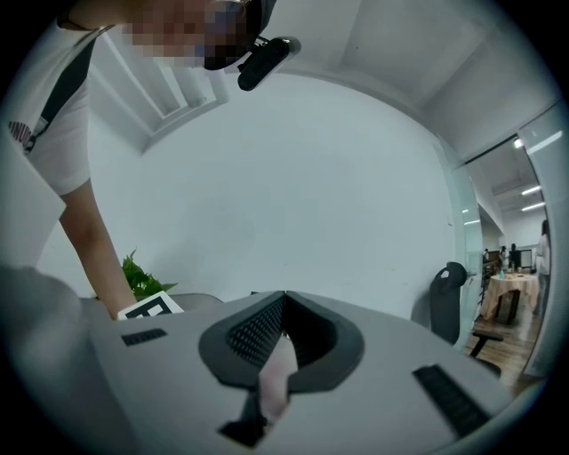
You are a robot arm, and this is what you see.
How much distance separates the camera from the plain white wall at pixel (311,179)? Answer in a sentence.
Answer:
The camera sees the plain white wall at pixel (311,179) at a depth of 21.0 inches.
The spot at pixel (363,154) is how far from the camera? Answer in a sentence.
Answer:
The spot at pixel (363,154) appears at a camera distance of 22.8 inches.
